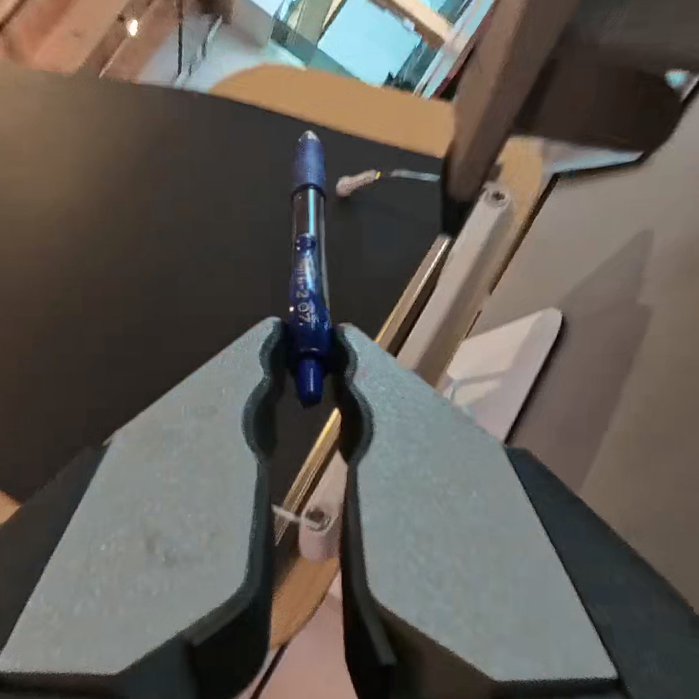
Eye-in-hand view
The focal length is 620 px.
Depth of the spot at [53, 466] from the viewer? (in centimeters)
It's about 31.1 centimetres away.

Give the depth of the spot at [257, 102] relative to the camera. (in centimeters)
That's 42.4 centimetres.

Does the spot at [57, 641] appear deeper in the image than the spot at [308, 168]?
no

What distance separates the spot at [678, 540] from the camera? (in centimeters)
22.1 centimetres from the camera.

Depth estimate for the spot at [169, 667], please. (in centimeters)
6.3 centimetres from the camera.

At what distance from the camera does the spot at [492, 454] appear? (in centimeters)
Depth: 9.5 centimetres.

